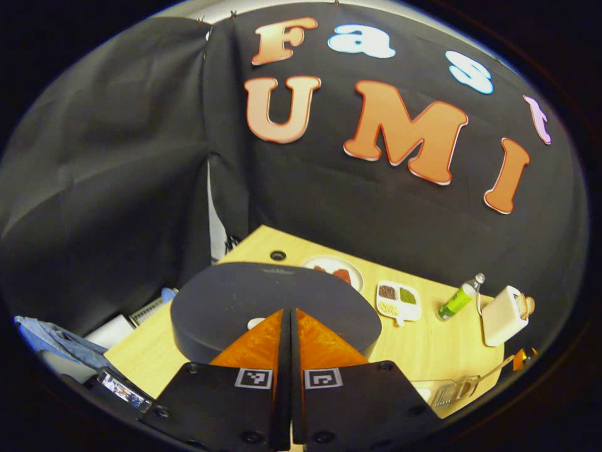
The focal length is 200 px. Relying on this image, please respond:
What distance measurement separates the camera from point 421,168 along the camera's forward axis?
19.74 inches

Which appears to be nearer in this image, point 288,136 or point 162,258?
point 288,136

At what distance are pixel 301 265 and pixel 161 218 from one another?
64.0 centimetres

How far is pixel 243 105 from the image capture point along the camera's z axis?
0.674 metres

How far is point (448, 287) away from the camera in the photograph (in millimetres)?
615

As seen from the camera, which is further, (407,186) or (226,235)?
(226,235)

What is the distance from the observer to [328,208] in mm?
723

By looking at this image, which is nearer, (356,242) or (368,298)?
(368,298)

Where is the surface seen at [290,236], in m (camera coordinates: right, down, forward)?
(-0.041, 0.050, 0.802)

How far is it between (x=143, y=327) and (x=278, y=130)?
813mm

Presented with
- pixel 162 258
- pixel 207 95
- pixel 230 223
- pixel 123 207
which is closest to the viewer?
pixel 123 207

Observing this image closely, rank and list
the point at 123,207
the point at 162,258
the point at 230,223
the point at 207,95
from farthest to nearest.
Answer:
the point at 230,223
the point at 162,258
the point at 207,95
the point at 123,207

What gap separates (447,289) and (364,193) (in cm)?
55.5

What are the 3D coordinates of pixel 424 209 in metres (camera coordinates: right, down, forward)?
(0.413, -0.064, 0.573)

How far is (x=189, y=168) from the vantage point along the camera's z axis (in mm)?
751

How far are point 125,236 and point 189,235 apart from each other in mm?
429

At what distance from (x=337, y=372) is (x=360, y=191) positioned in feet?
2.084

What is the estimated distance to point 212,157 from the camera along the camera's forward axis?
84.2 centimetres

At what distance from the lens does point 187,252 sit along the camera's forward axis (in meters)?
1.013

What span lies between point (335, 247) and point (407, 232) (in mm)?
292

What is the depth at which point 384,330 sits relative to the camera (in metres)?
0.424

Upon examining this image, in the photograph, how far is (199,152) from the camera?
0.768 m

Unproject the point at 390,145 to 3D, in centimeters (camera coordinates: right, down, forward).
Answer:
(26.9, -26.8, 50.4)
